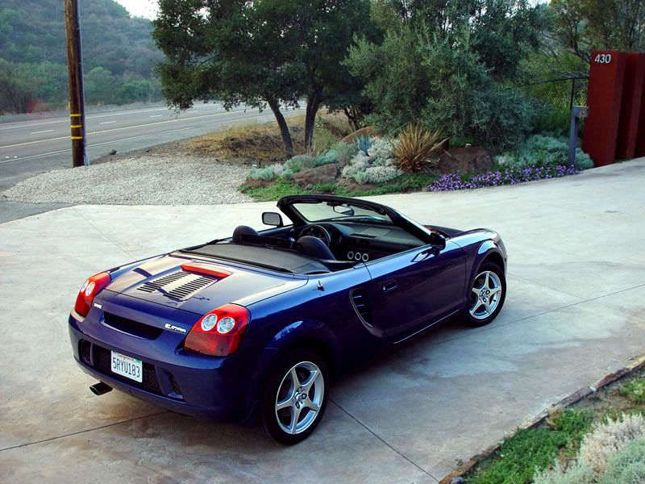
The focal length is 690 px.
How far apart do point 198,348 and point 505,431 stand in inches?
78.5

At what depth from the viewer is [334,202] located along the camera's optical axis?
18.1ft

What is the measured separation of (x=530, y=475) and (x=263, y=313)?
1707 mm

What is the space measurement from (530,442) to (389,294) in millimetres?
1452

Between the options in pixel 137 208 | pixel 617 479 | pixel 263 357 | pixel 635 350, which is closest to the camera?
pixel 617 479

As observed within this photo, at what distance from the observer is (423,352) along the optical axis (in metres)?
5.68

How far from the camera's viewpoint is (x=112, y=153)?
64.7 feet

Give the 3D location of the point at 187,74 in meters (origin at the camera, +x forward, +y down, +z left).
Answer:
(17.98, -4.37, 3.53)

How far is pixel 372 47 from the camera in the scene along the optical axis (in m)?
15.3

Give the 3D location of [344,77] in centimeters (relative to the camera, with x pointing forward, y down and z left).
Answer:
(1848, -443, -60)

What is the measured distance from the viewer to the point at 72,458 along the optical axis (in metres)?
4.11

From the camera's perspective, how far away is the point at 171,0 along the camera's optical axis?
17438mm

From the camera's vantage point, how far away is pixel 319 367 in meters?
4.34

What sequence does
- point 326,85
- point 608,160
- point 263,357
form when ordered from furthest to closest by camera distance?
point 326,85 > point 608,160 > point 263,357

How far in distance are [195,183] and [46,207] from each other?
3323 millimetres

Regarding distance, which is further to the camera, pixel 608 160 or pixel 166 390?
pixel 608 160

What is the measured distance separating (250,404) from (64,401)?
1728 mm

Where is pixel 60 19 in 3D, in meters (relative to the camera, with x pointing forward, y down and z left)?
(73.94, -23.86, 28.19)

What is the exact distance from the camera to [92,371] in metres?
4.39

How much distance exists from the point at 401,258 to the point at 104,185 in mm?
10864

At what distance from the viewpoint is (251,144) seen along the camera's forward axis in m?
21.4

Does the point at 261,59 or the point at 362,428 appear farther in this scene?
the point at 261,59

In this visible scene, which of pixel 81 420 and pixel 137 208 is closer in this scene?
pixel 81 420
